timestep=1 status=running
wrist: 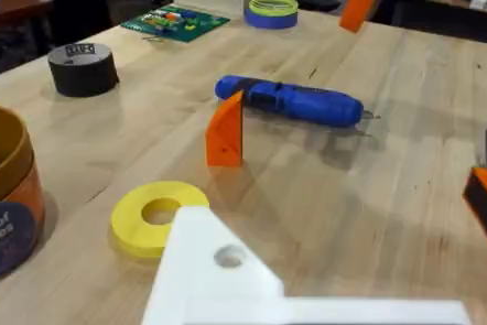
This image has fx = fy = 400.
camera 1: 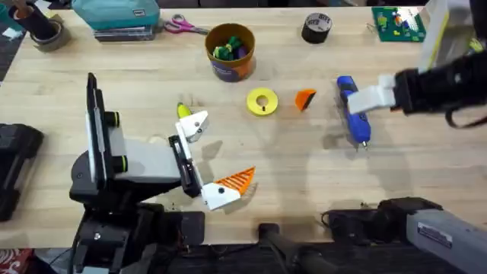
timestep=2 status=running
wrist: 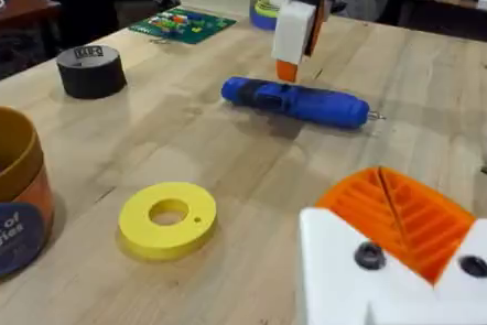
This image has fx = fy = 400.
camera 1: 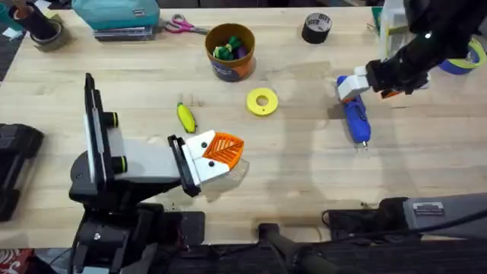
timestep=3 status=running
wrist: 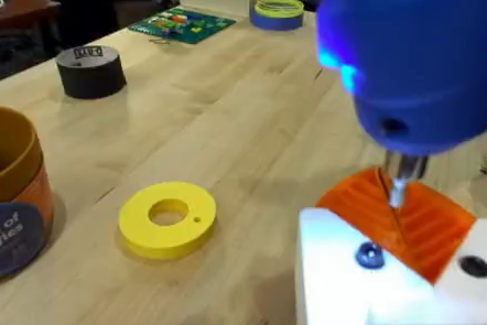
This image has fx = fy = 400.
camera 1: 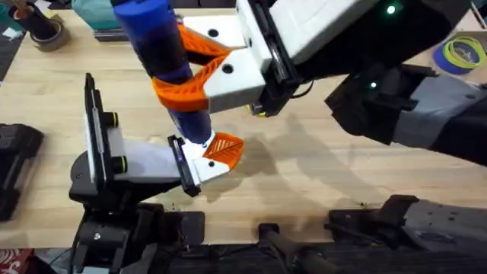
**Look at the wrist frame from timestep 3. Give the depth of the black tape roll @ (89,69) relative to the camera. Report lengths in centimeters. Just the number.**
55.2

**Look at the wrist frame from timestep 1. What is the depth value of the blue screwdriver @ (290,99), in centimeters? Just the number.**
53.0

